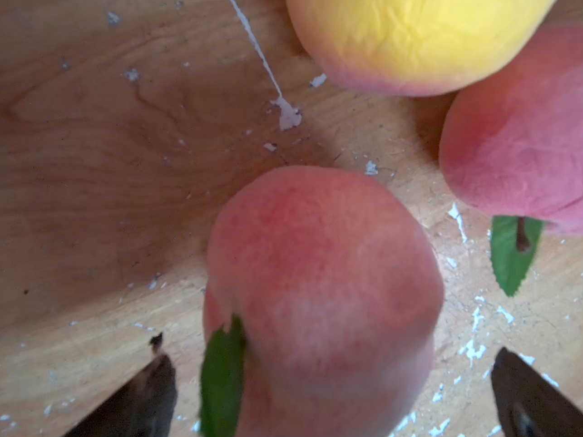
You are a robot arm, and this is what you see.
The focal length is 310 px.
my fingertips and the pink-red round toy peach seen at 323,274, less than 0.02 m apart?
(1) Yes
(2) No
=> 2
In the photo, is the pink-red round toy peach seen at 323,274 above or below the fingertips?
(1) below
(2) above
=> 2
